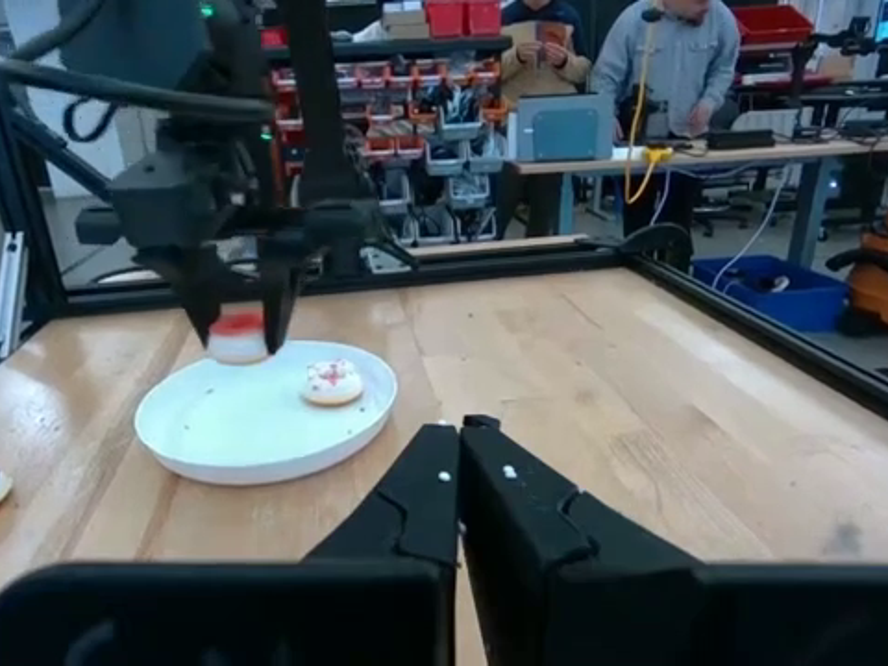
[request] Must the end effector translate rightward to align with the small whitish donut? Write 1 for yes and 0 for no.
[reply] 0
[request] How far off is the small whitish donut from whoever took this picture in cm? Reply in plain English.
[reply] That's 47.3cm.
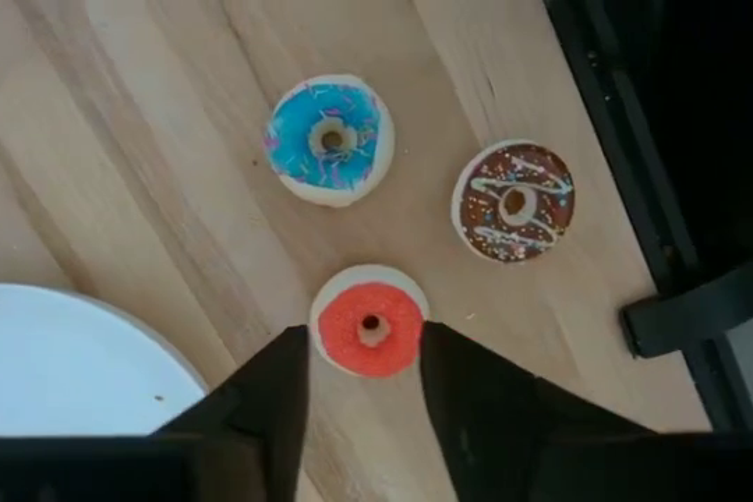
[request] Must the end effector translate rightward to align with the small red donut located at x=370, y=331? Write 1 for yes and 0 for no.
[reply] 1
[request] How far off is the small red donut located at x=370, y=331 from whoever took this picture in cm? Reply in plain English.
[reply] That's 18.5cm.
